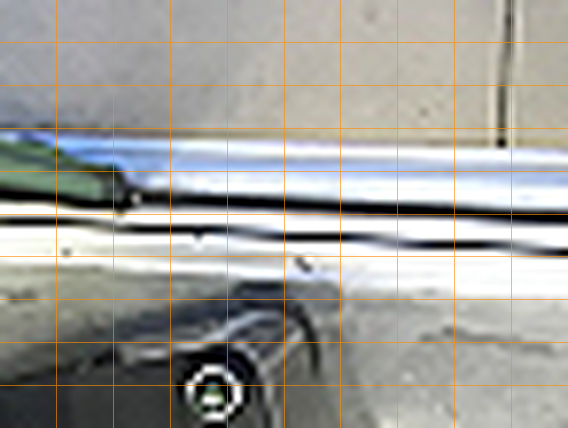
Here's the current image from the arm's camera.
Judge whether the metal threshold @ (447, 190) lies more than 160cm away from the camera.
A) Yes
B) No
B)

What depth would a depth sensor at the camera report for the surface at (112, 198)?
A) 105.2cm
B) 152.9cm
A)

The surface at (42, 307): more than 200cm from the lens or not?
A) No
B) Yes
A)

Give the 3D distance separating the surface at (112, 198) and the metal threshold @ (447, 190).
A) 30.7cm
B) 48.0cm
B)

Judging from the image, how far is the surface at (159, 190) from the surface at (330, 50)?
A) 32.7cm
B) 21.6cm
A)

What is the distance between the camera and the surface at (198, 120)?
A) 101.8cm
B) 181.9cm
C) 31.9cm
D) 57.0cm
A)

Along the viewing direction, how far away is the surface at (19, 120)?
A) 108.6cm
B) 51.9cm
A)

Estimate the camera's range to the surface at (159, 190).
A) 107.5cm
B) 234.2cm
A)

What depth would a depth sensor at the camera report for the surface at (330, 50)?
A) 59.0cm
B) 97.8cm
B)

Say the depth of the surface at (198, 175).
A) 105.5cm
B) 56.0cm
A)

